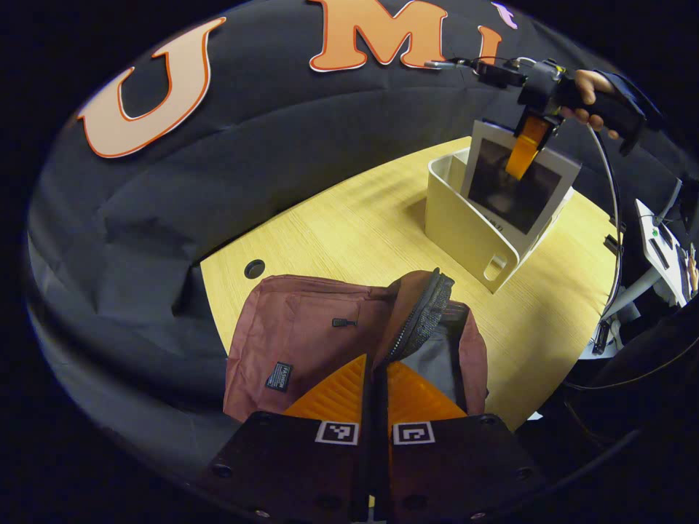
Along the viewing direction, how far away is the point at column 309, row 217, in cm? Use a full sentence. Relative to the camera, the point at column 309, row 217 sits at a depth of 60.7 cm.
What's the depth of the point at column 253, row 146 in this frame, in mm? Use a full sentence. In camera coordinates, the point at column 253, row 146 has a depth of 399 mm.
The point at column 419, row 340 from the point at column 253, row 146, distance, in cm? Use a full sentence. Measured in 3D, the distance from the point at column 419, row 340 to the point at column 253, row 146 is 48.5 cm.
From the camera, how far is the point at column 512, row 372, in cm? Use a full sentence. The point at column 512, row 372 lies at roughly 30.7 cm from the camera.
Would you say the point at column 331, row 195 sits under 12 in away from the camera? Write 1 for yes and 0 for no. 0
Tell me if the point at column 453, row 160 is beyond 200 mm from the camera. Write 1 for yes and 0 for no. 1
